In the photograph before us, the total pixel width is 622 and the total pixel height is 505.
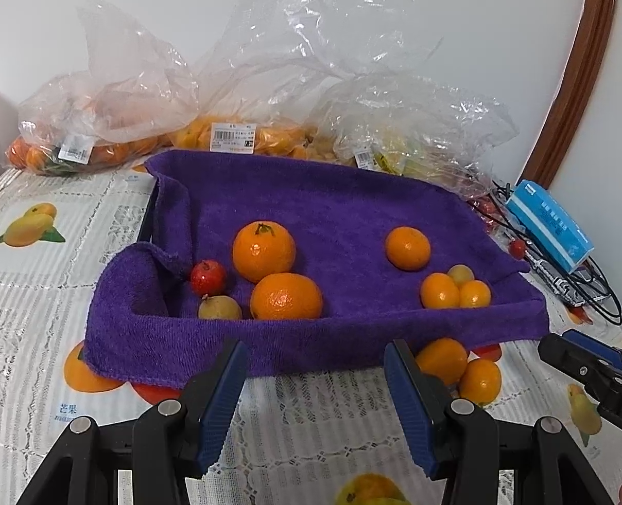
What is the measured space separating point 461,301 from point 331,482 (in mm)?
167

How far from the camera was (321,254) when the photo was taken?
0.861 ft

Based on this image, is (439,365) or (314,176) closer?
(439,365)

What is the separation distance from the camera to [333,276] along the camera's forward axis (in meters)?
0.245

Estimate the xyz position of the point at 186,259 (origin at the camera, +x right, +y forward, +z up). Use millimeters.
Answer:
(-87, 208, -5)

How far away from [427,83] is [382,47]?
6.9 centimetres

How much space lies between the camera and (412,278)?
26.6cm

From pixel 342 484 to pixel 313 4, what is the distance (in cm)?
31.1

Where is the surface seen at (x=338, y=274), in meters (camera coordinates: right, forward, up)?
(0.022, 0.248, -0.018)

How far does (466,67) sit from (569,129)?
1.010ft

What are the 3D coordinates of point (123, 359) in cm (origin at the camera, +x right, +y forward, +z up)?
(-9.9, 13.9, -5.5)

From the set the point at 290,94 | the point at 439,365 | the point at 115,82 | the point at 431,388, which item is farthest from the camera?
the point at 290,94

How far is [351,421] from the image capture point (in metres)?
0.160

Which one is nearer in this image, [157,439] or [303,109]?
[157,439]

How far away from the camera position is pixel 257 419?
0.149 m

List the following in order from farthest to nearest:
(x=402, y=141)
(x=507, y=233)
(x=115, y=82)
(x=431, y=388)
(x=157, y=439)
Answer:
(x=507, y=233) > (x=402, y=141) > (x=115, y=82) > (x=431, y=388) > (x=157, y=439)

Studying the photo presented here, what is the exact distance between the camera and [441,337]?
198 millimetres

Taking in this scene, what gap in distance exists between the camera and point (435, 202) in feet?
1.209

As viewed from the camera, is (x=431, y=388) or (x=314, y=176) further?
(x=314, y=176)

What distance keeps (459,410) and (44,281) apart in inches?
10.03

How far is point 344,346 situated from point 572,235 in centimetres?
40.5

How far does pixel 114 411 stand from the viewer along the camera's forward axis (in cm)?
12.7

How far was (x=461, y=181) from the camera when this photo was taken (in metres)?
0.349
